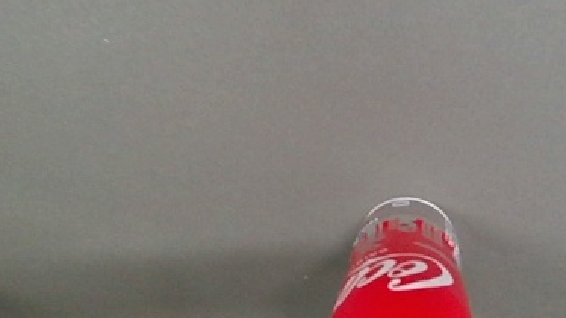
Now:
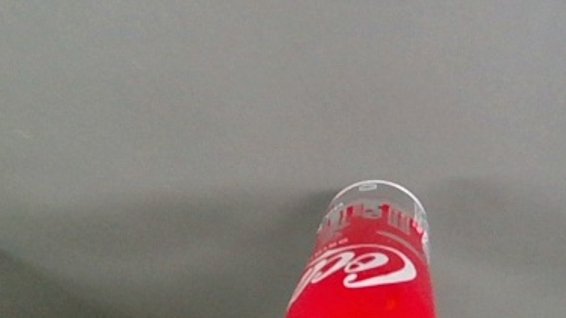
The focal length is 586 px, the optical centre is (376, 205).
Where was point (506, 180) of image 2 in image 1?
[554, 175]
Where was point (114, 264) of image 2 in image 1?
[78, 282]
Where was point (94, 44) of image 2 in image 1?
[56, 13]
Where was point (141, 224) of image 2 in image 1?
[110, 233]
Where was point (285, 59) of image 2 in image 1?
[281, 27]
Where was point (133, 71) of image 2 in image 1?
[102, 45]
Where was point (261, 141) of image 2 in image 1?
[252, 129]
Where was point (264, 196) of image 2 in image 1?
[256, 196]
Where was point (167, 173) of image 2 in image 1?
[141, 169]
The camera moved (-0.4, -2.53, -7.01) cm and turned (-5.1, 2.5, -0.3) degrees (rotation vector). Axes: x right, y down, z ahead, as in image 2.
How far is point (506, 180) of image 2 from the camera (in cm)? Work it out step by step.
Match in image 1: (554, 175)
Lens distortion: small
Corrected for the turn = (554, 175) rotated by (5.1, -2.5, 0.3) degrees = (528, 124)
Shift in y = 124 - 180 = -56 px
Pixels from centre = 124 - 205 = -81 px
Depth = (focal length * move down - pixels from centre * move ahead) / shift = (586 * (-2.53) - (-81) * (-7.01)) / (-56) = (-1482.58 - 567.81) / (-56) = -2050.39 / (-56) = 36.6 cm
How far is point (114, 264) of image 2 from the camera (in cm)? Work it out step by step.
Match in image 1: (78, 282)
Lens distortion: small
Corrected for the turn = (78, 282) rotated by (5.1, -2.5, 0.3) degrees = (47, 229)
Shift in x = 47 - 114 = -67 px
Pixels from centre = 47 - 376 = -329 px
Depth = (focal length * move right - pixels from centre * move ahead) / shift = (586 * (-0.4) - (-329) * (-7.01)) / (-67) = (-234.4 - 2306.29) / (-67) = -2540.69 / (-67) = 37.9 cm
